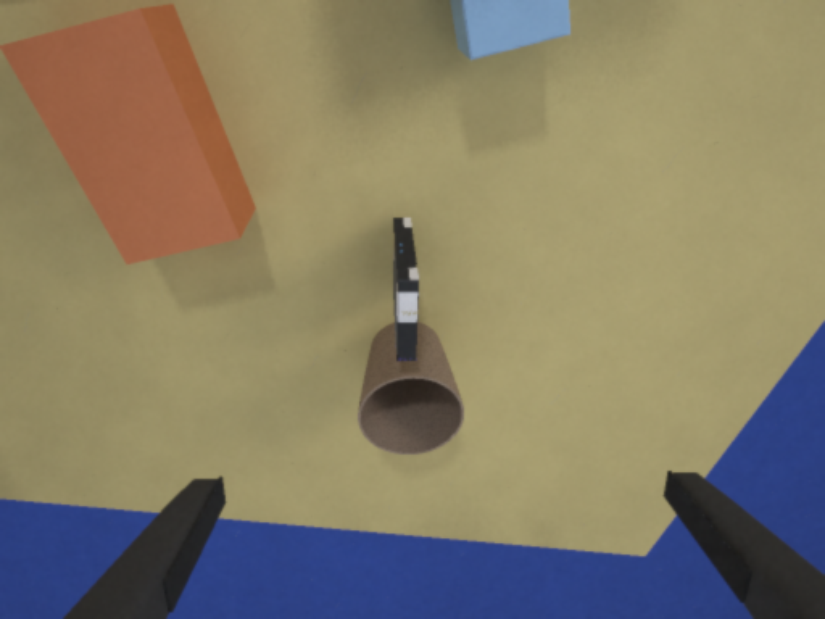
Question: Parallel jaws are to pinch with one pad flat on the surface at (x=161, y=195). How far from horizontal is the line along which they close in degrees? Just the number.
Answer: 90

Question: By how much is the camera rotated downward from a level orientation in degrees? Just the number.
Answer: 57

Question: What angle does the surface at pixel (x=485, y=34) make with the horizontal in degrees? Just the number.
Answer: 0

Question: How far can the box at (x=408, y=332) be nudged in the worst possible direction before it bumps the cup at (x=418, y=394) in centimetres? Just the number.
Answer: 1.5

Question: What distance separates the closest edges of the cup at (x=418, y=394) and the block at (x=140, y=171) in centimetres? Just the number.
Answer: 8.9

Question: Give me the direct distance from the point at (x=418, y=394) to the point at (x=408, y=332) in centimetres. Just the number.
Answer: 9.1

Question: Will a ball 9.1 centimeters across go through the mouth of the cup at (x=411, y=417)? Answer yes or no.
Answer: No

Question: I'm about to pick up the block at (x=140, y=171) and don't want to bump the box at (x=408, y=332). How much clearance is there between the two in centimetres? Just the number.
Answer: 6.6

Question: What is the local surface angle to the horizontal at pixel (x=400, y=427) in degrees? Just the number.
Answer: 85

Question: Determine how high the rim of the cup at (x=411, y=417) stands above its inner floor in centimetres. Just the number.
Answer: 5.2

